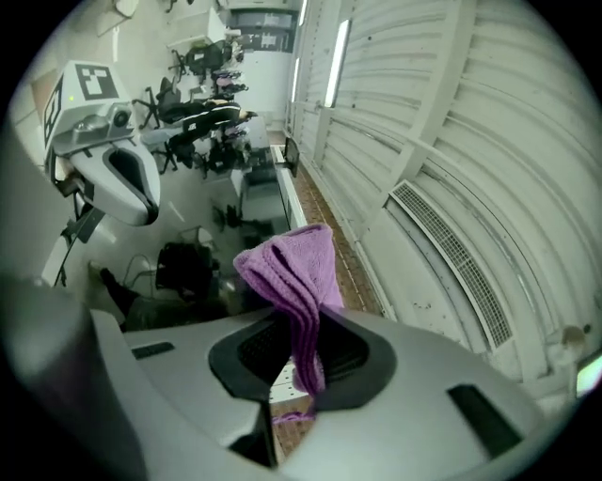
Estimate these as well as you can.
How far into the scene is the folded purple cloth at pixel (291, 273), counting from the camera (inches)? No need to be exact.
approx. 3 in
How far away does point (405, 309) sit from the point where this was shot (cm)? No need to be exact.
approx. 86 cm
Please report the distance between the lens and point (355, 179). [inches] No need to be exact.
approx. 72 in
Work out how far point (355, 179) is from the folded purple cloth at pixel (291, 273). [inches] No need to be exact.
approx. 81 in
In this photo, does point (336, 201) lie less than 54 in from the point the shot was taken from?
nope
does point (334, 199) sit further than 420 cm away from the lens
nope
